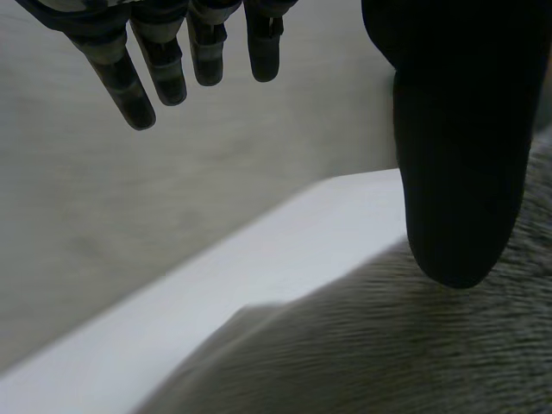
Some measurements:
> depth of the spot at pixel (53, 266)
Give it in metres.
0.463 metres
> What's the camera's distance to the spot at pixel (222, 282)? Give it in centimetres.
50.1 centimetres
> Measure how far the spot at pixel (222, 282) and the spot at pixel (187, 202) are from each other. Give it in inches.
7.1 inches
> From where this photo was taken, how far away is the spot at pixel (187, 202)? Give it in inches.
23.9 inches
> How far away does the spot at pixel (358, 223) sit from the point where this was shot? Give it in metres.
0.542 metres
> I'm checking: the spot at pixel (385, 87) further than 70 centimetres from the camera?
Yep
